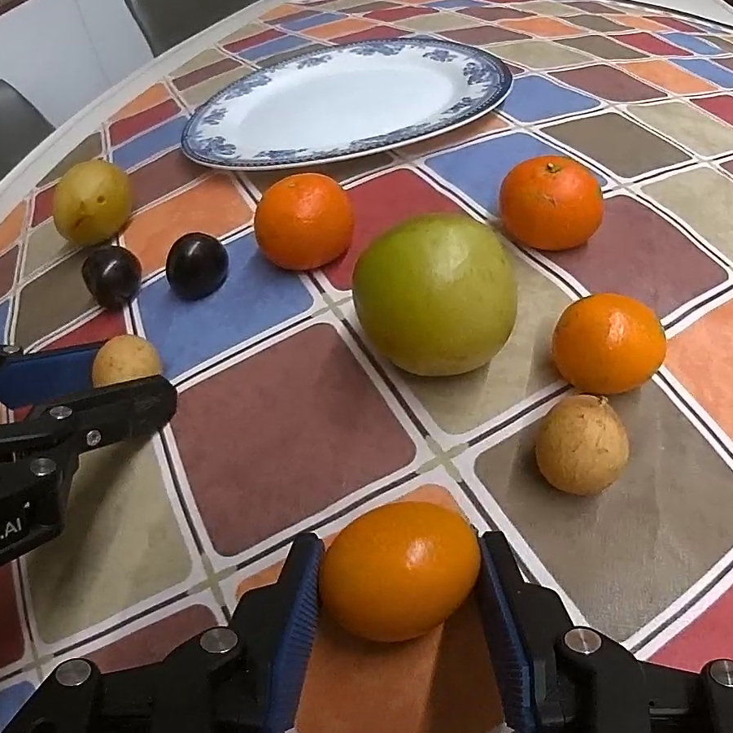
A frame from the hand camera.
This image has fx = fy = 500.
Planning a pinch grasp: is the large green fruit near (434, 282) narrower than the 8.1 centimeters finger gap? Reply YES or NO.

YES

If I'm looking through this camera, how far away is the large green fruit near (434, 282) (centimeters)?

12.6 centimeters

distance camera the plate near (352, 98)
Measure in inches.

11.2 inches

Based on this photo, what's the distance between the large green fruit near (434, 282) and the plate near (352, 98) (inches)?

9.3 inches

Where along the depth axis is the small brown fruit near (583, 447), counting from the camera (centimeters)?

11.7 centimeters

